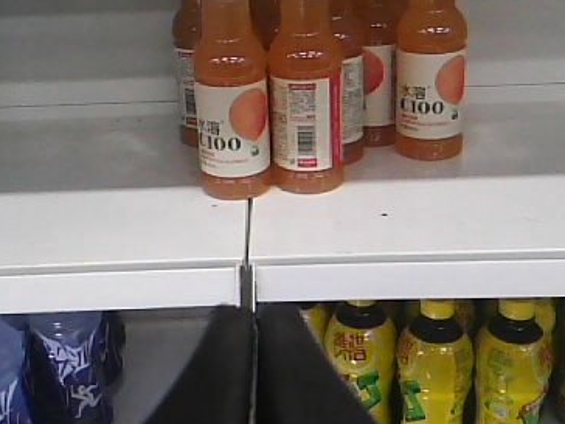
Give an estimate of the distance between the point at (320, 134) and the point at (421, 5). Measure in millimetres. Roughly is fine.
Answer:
157 millimetres
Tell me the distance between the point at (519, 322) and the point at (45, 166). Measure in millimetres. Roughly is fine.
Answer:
471 millimetres
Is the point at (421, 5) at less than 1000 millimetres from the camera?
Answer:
yep
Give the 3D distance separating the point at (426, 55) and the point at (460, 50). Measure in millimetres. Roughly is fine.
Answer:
33 millimetres
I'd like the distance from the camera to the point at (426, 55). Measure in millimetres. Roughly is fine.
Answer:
705 millimetres
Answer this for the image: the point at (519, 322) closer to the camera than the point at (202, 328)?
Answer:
yep
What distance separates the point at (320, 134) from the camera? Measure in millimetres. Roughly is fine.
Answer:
668 millimetres
